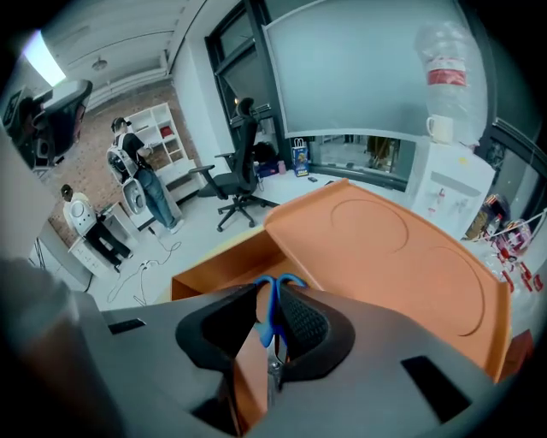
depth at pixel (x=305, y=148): 1.07 meters
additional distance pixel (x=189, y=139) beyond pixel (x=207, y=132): 0.48 meters
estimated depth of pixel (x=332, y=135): 1.07 meters
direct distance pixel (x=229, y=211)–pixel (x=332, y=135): 1.37 meters
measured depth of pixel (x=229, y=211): 1.47 meters
